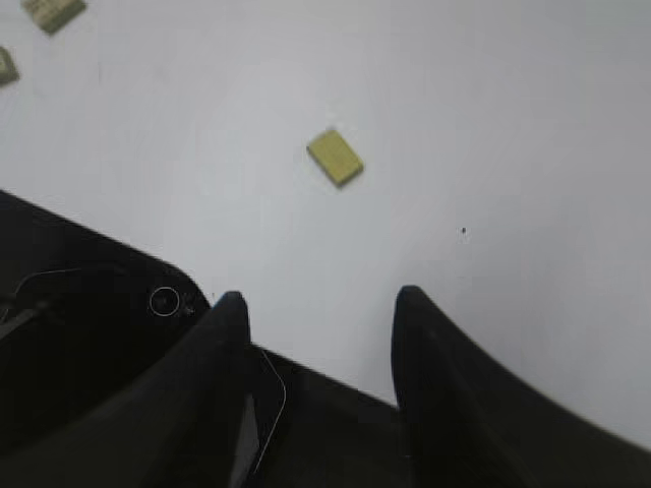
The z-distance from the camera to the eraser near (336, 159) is 30.0 centimetres.
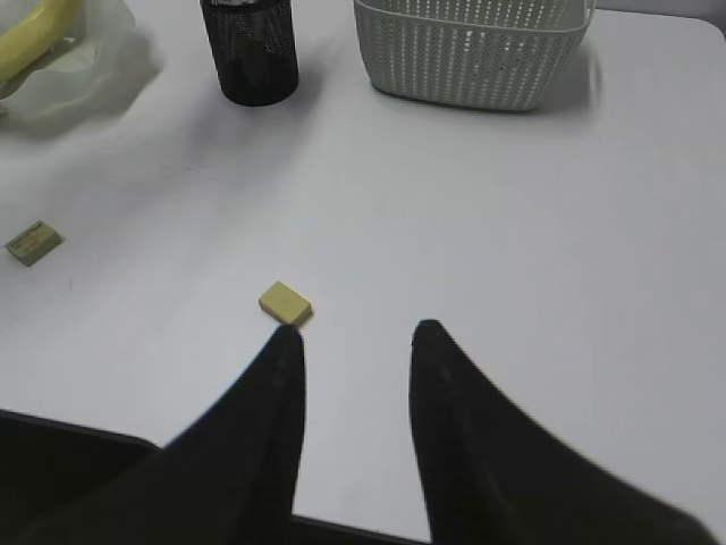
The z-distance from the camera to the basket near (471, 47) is 46.6 centimetres.
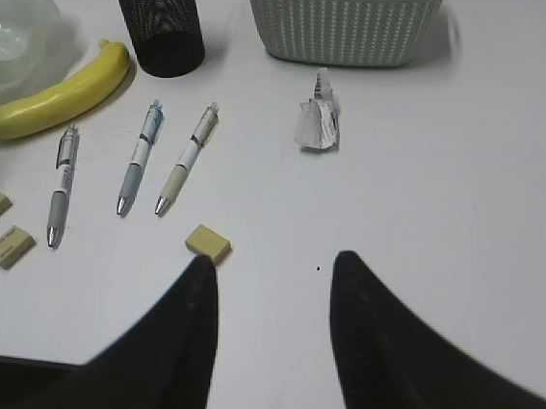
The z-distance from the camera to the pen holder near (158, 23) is 48.4 centimetres.
